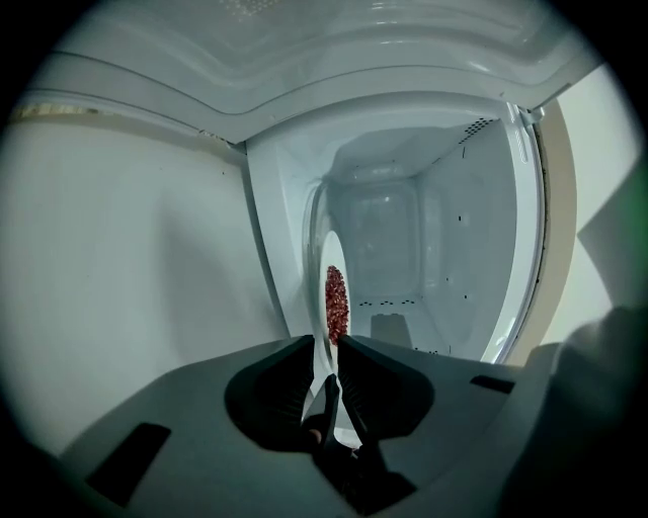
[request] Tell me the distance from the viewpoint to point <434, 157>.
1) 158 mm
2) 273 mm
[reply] 1)
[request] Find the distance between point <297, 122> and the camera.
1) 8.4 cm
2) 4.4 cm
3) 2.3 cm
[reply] 1)
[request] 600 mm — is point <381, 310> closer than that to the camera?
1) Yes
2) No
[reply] 1)
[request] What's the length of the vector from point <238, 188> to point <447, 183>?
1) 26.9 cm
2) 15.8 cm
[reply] 1)
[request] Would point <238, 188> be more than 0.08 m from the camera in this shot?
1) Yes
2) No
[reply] 1)
